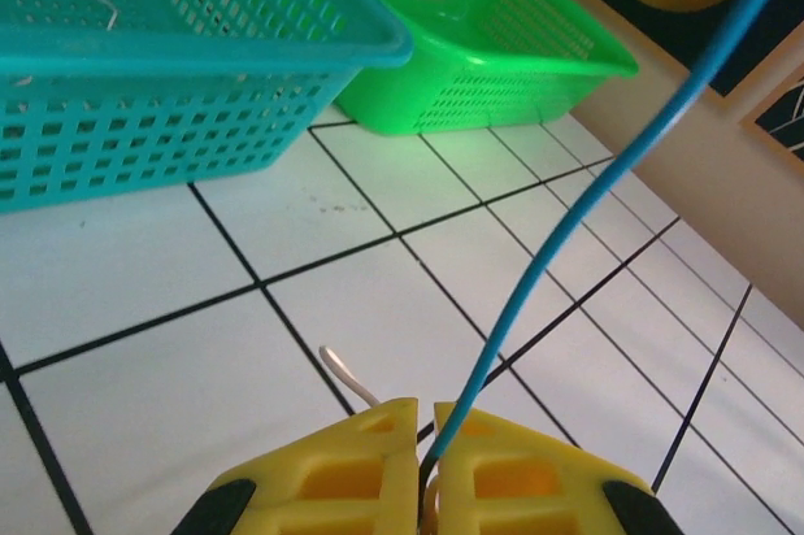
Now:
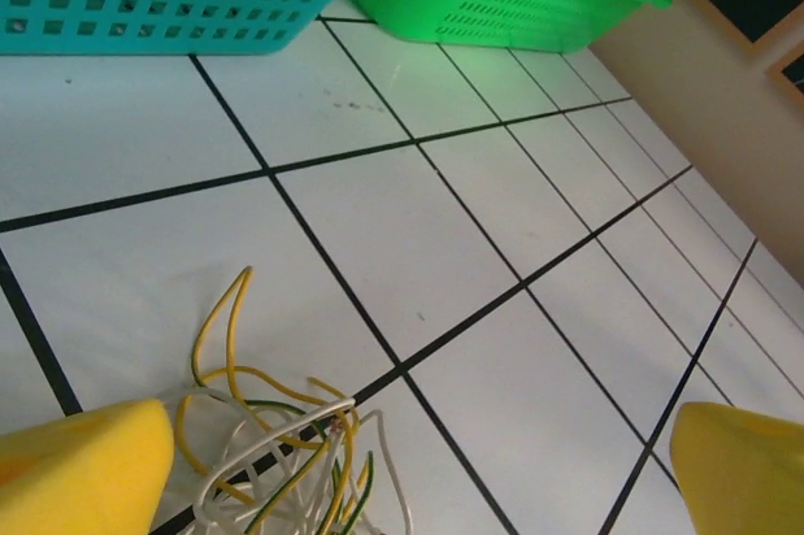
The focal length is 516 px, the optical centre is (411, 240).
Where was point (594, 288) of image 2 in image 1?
[579, 359]
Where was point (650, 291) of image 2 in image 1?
[637, 355]
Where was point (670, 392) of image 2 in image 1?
[663, 457]
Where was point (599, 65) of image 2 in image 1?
[580, 128]
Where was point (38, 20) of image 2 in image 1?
[56, 183]
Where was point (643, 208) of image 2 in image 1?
[629, 269]
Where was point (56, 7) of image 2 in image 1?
[71, 171]
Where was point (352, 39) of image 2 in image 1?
[337, 143]
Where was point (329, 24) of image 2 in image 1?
[316, 132]
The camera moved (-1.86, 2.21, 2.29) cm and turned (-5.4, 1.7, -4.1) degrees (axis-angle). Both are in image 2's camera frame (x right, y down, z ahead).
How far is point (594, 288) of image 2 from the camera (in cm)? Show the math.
Match in image 1: (579, 359)
Lens distortion: small
Without the rotation = (579, 359) rotated by (5.4, -1.7, 4.1) degrees = (552, 319)
Shift in x = 552 - 594 = -42 px
Pixels from centre = 552 - 411 = 141 px
Depth = (focal length × move right - pixels from centre × move ahead) / shift = (516 × (-1.86) - 141 × 2.29) / (-42) = (-959.76 - 322.89) / (-42) = -1282.65 / (-42) = 30.5 cm
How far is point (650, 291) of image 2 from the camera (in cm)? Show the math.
Match in image 1: (637, 355)
Lens distortion: small
Without the rotation = (637, 355) rotated by (5.4, -1.7, 4.1) degrees = (608, 319)
Shift in x = 608 - 650 = -42 px
Pixels from centre = 608 - 411 = 197 px
Depth = (focal length × move right - pixels from centre × move ahead) / shift = (516 × (-1.86) - 197 × 2.29) / (-42) = (-959.76 - 451.13) / (-42) = -1410.89 / (-42) = 33.6 cm
